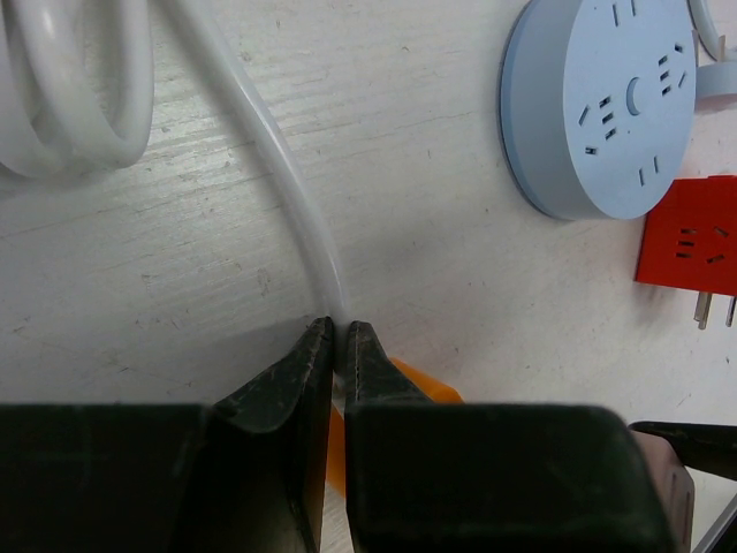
Query: What's the camera depth reading for the point at (103, 161)? Measure in m.
Result: ~0.103 metres.
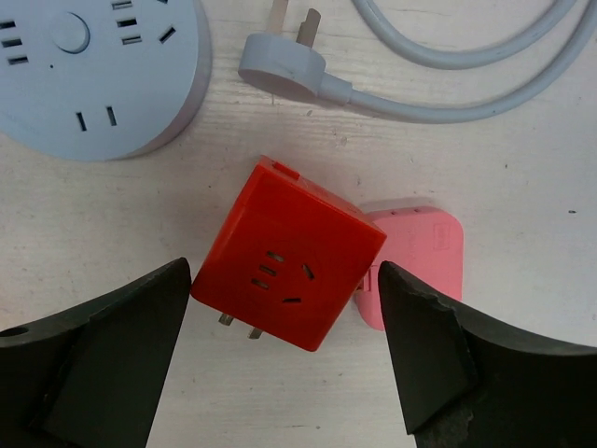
Query: What's the camera depth reading for the point at (318, 34)? Measure in m.
Result: ~0.175 metres.
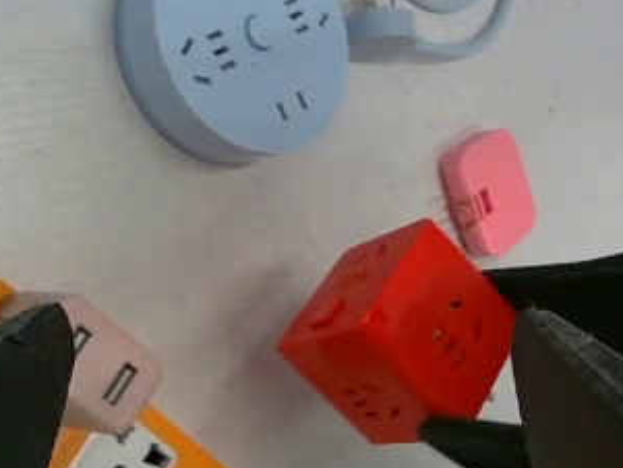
Query: What's the camera depth reading for the point at (460, 193)? Measure in m.
Result: ~0.442 metres.
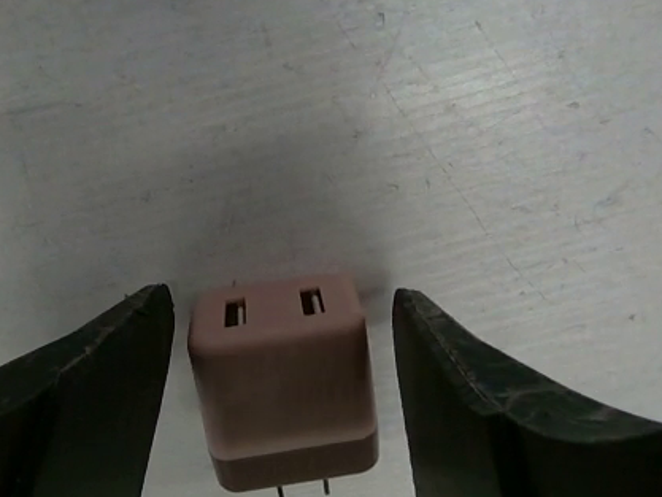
Query: What's the camera depth reading for the point at (400, 300)? Measure in m.
Result: ~0.137 metres.
